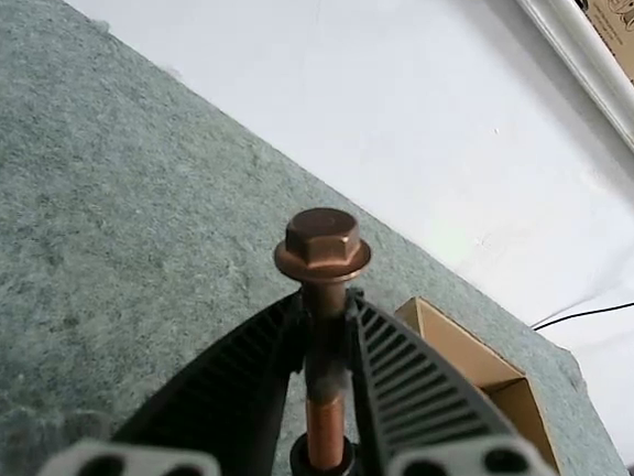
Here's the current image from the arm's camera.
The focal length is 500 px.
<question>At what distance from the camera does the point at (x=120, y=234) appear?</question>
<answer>~27.4 centimeters.</answer>
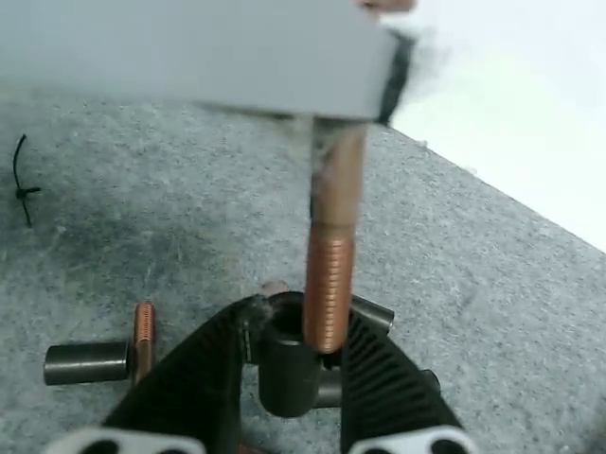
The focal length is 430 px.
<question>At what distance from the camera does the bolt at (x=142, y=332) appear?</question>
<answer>~21.8 centimeters.</answer>
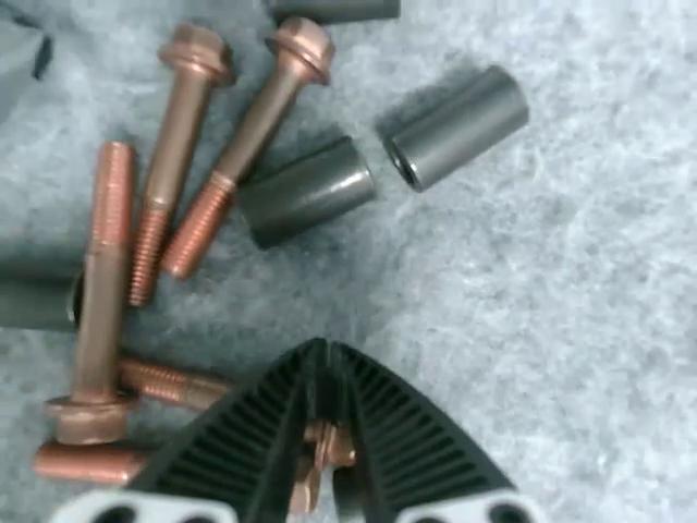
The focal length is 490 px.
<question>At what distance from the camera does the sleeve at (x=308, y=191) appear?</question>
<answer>~12.1 centimeters.</answer>
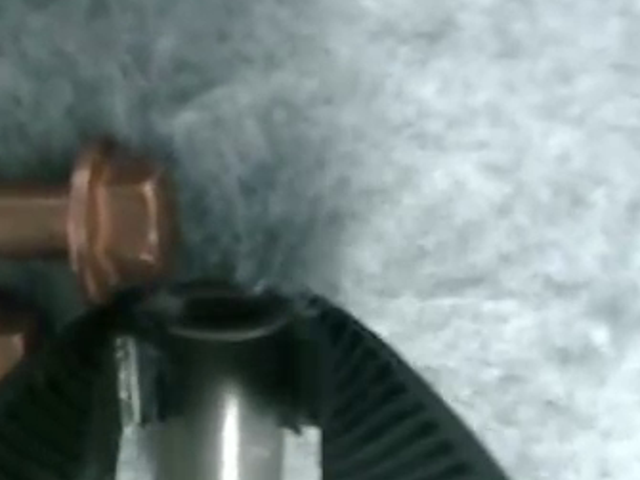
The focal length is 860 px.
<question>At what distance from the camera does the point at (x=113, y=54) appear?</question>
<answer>~10.5 centimeters.</answer>
